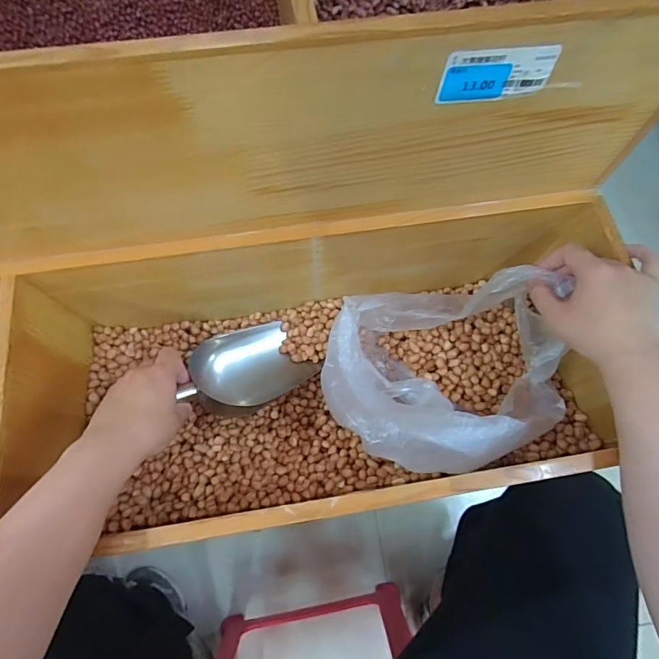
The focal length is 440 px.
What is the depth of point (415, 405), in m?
0.429
